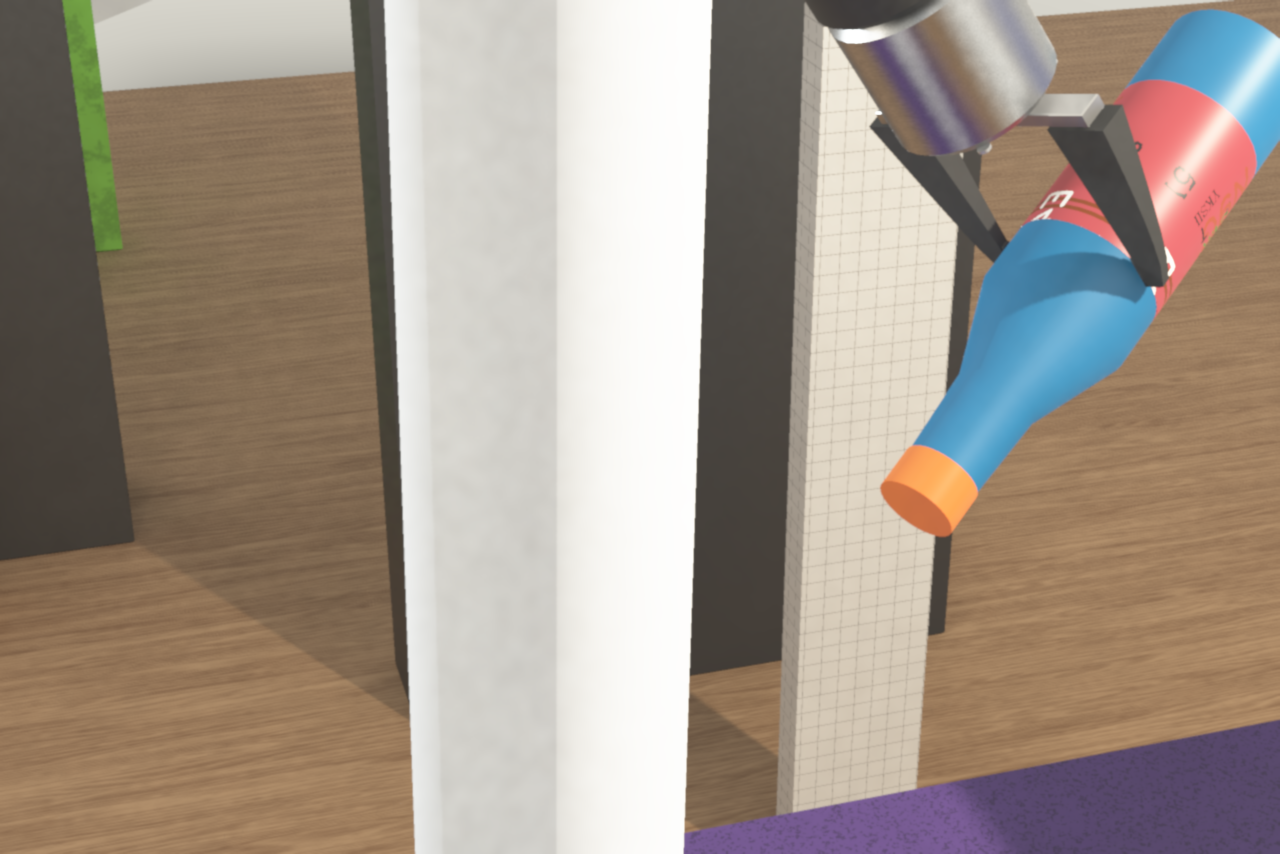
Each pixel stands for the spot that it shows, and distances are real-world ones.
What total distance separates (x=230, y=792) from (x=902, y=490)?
1.689m

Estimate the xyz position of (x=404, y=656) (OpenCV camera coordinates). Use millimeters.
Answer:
(-288, 281, 2359)

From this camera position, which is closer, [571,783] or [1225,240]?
[571,783]

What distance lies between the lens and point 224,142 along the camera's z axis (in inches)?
174.33

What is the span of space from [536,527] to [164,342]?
308.2 centimetres

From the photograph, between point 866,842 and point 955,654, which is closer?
point 866,842

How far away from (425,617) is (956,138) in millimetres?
293

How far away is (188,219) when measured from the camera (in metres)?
3.962

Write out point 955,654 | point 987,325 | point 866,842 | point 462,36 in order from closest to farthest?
point 462,36 < point 987,325 < point 866,842 < point 955,654

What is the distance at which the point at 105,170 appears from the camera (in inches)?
146.68

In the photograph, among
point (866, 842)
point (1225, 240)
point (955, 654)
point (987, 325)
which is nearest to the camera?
point (987, 325)

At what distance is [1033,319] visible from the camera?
68.9 cm

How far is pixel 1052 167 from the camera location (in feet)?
13.942

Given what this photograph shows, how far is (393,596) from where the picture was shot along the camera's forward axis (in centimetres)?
238.7

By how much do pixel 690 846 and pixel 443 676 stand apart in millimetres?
448

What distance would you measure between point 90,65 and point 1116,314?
324.5cm

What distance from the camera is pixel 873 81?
0.651 metres

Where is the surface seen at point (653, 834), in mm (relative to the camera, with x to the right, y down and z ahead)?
(3, 100, 473)

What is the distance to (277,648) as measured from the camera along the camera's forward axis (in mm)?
2496

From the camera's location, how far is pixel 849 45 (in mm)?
643

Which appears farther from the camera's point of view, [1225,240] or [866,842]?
[1225,240]

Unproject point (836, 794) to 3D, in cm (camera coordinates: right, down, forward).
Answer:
(20.6, 38.6, 202.4)

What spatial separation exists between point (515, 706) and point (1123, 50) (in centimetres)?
498.1
